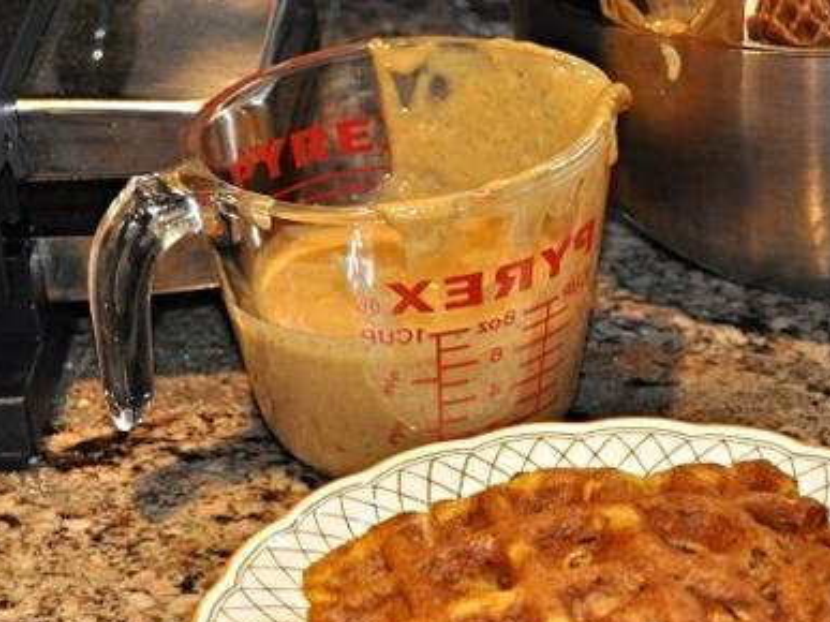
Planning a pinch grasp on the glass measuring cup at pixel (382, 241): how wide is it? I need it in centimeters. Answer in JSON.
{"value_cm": 8.7}

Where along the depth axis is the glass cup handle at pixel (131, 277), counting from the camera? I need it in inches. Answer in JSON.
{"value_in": 25.9}

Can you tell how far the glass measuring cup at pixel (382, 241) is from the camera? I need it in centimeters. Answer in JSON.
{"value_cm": 64.1}

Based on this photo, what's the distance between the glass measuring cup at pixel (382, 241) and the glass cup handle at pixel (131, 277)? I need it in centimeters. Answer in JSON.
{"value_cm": 5.7}

